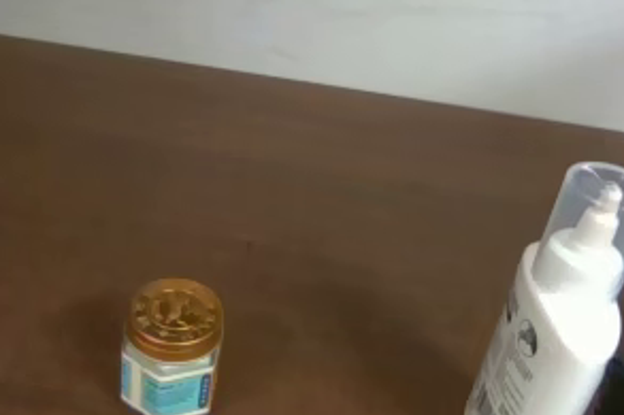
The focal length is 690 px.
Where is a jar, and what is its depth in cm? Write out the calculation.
Location: (171, 341)
Edge pixels: (125, 344), (217, 358)
Span in pixels = sqrt((217 - 125)**2 + (358 - 344)**2) = 93 px
Real span ~ 3.7 cm
Distance from the camera = focal length * real span / span in pixels = 690 * 3.7 / 93 = 27.5 cm
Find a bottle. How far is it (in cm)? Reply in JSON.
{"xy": [554, 341], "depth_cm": 23.1}
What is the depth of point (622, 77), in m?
0.60
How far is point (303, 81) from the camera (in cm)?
64.0
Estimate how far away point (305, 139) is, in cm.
54.1
